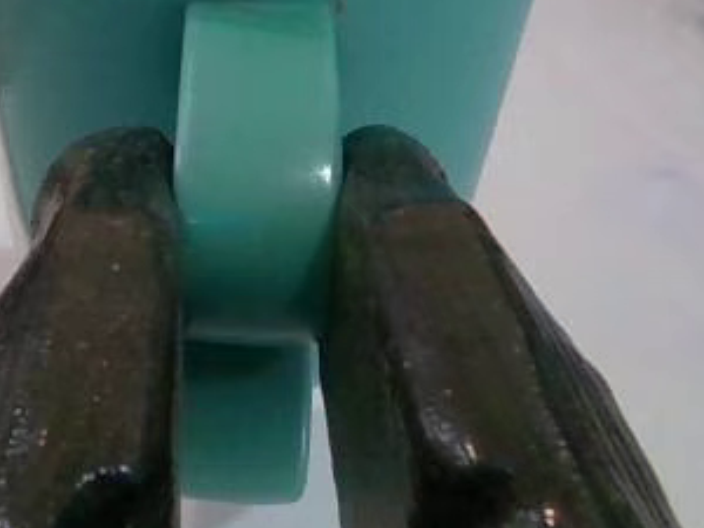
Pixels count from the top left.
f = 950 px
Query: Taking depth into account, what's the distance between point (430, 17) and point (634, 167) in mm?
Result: 246
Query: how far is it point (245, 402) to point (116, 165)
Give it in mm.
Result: 28
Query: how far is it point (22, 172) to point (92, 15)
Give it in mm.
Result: 47
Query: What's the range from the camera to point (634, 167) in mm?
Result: 337
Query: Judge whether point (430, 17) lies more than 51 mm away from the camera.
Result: yes
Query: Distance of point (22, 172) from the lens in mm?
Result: 141
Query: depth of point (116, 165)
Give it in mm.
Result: 83
